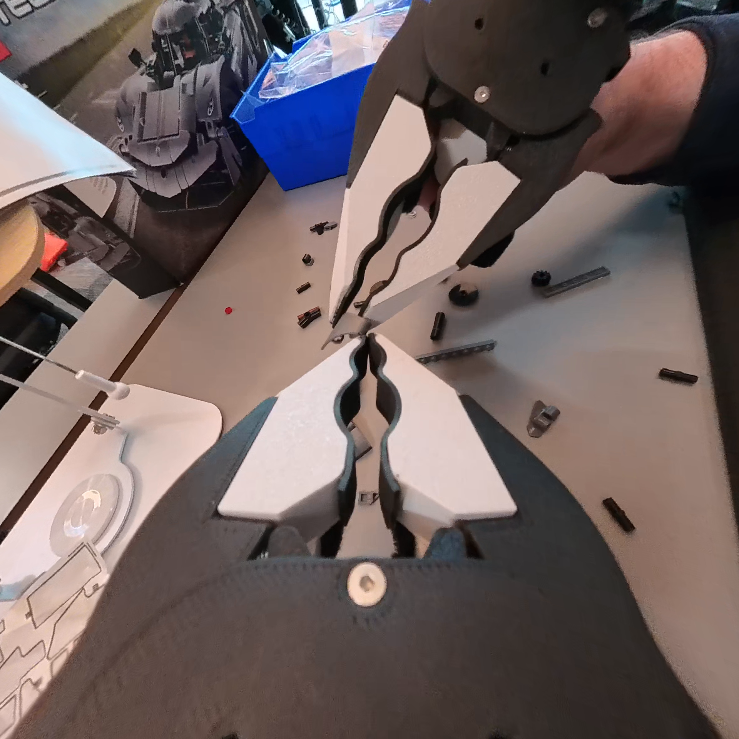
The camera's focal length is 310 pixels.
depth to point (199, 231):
41.5cm
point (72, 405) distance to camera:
23.9cm
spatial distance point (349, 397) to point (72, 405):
26.3cm
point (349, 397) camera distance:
10.1cm
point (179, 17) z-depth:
35.3cm
